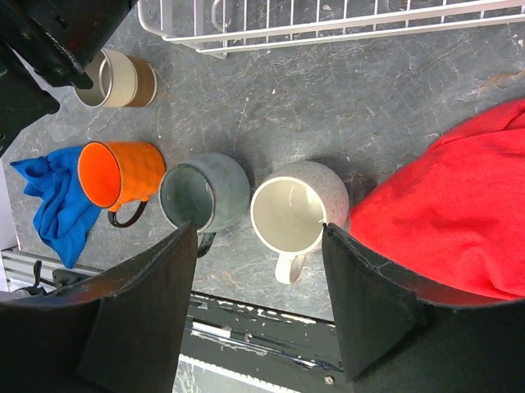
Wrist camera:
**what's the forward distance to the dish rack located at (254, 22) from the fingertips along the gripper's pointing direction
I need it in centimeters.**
Approx. 32 centimeters

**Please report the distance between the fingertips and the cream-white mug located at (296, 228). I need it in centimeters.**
Approx. 20 centimeters

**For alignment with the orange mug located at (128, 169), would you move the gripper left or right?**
Left

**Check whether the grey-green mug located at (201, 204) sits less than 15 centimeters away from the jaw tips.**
No

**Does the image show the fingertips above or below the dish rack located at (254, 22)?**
Below

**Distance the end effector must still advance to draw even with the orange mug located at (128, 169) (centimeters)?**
Approx. 21 centimeters

